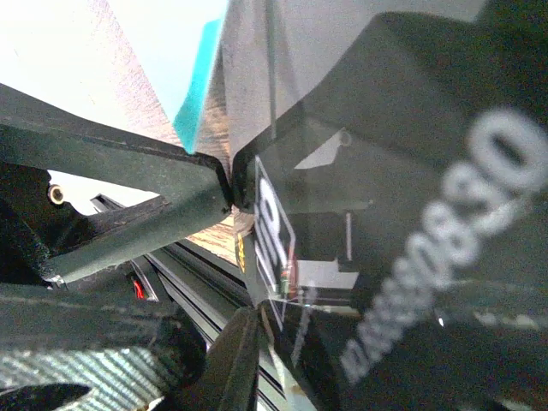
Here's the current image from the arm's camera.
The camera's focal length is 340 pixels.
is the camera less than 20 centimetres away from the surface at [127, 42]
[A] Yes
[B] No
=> A
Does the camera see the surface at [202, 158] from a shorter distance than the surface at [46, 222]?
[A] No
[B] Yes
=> B
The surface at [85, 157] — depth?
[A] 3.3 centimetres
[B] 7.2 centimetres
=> B
